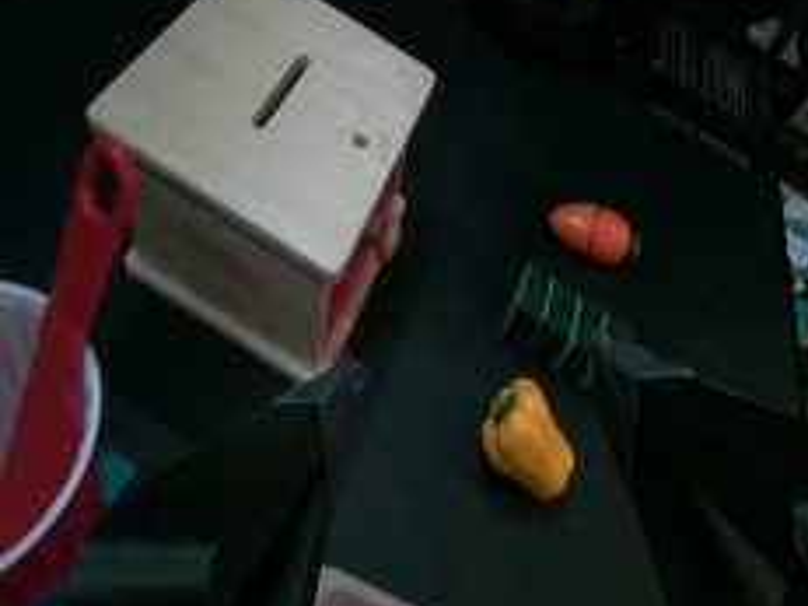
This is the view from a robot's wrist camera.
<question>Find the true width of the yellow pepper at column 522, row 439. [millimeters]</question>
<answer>Around 50mm.</answer>
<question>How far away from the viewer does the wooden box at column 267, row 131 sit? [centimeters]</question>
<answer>Around 33.1cm.</answer>
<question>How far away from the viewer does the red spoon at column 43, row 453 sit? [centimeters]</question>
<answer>Around 23.5cm.</answer>
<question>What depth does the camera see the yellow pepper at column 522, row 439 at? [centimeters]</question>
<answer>Around 35.9cm.</answer>
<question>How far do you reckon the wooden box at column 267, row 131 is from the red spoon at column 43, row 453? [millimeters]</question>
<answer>Around 171mm.</answer>
